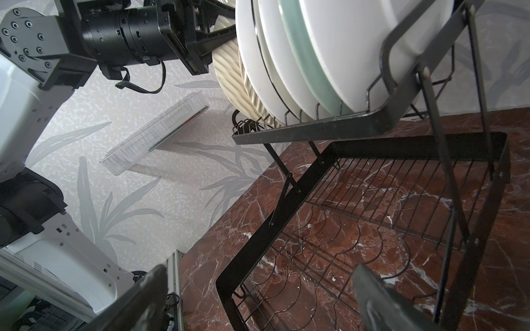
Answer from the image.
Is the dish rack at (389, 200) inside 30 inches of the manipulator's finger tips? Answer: yes
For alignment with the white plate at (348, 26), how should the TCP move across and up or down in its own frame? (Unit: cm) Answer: right: 5.4 centimeters, up: 10.8 centimeters
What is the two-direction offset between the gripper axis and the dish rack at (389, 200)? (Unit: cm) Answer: right: 24.0 centimeters, down: 11.9 centimeters
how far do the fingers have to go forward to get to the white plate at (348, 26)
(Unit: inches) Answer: 3.0 inches
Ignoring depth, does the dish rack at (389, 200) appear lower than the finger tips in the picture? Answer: no
